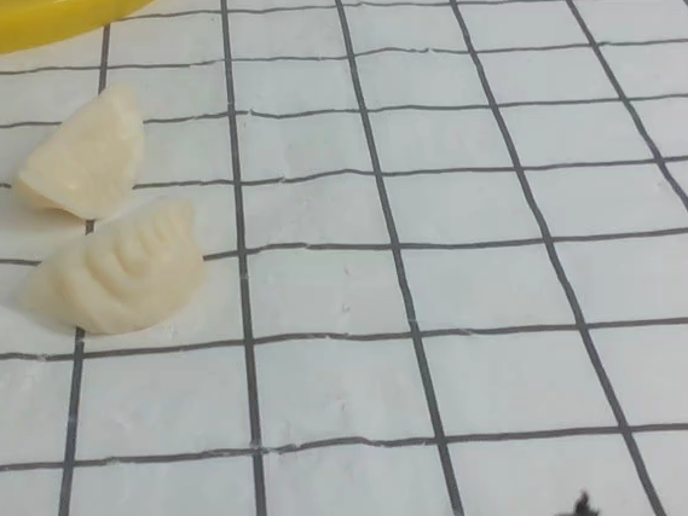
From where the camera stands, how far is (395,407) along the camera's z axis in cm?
29.4

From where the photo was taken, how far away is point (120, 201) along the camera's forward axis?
14.24 inches

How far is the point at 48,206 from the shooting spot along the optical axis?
0.347 metres

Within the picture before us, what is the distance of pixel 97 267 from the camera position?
0.307 m

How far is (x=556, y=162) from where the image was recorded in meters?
0.387

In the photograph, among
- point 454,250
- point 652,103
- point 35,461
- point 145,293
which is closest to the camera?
point 35,461

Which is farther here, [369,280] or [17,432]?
[369,280]

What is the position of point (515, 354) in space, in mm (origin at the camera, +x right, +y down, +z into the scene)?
(48, 27, 312)

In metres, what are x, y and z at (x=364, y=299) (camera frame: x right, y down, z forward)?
(0.006, 0.012, 0.329)

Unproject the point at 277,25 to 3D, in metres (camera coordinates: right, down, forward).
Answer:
(-0.028, -0.096, 0.461)

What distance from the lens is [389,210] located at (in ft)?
1.191

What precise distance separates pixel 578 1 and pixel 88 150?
233mm

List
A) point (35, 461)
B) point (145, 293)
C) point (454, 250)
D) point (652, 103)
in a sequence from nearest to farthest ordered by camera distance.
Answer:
point (35, 461) → point (145, 293) → point (454, 250) → point (652, 103)

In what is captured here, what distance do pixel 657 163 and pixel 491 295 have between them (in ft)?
0.311

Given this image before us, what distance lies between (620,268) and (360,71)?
5.58 inches

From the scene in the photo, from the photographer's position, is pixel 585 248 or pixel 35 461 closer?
pixel 35 461

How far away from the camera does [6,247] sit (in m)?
0.343

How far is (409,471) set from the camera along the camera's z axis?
27.7 centimetres

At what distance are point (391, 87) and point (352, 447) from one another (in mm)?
182

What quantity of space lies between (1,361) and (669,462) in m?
0.182

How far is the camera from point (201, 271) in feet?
1.087

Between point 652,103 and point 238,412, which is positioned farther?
point 652,103

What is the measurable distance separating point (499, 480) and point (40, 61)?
0.862ft
